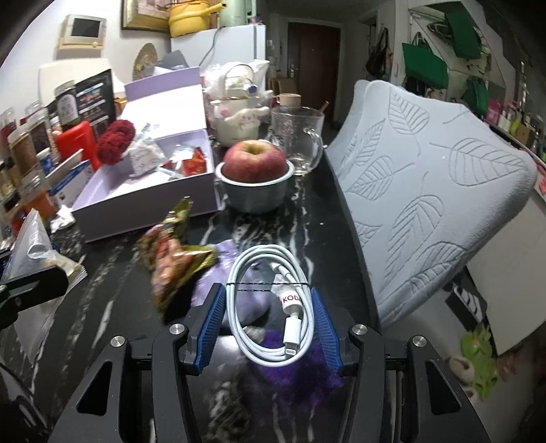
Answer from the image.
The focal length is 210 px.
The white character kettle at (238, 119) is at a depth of 14.6 in.
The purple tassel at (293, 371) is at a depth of 5.3 in.
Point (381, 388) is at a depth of 1.7 in.
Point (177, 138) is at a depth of 15.0 in.
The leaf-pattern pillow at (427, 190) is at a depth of 10.0 in.
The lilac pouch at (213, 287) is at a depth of 4.4 in.
